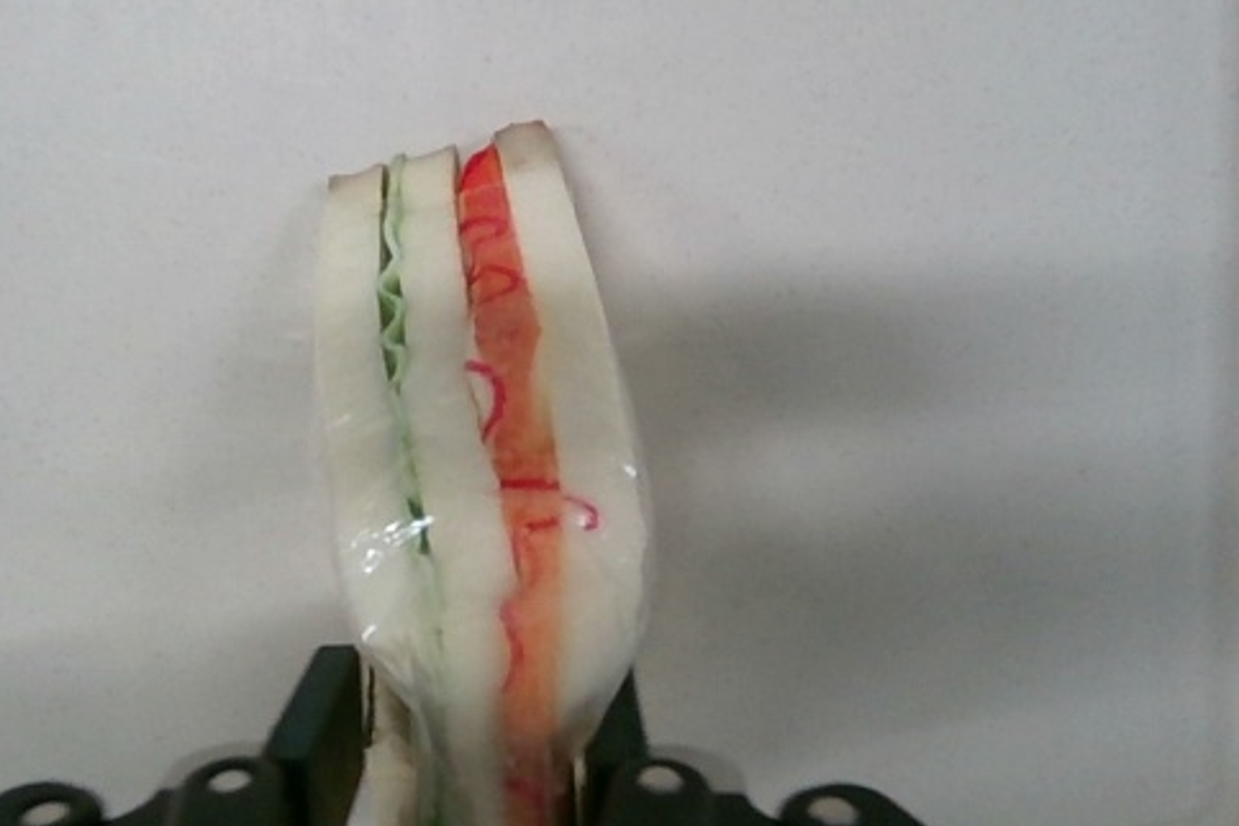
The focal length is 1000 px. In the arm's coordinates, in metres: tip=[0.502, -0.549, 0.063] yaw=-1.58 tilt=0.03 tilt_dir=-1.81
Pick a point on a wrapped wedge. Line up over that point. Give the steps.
Wrapped wedge: at (480, 496)
Going straight down, the gripper lands at: (477, 698)
Gap right in the picture ~ 0.003 m
Gap up in the picture ~ 0.040 m
Picture right, in the arm's axes = (cos(yaw), sin(yaw)) = (cos(-1.58), sin(-1.58)) = (-0.009, -1.000)
Picture up, in the arm's axes = (-sin(yaw), cos(yaw)) = (1.000, -0.009)
Move = gap right * picture right + gap up * picture up = 0.003 * (-0.009, -1.000) + 0.040 * (1.000, -0.009) = (0.040, -0.003) m
Goal = tip + move = (0.502, -0.549) + (0.040, -0.003) = (0.542, -0.552) m
Length of the move = sqrt(0.040**2 + (-0.003)**2) = 0.040 m
Lined up already (within 0.02 m)? 0.040 >= 0.02, so no
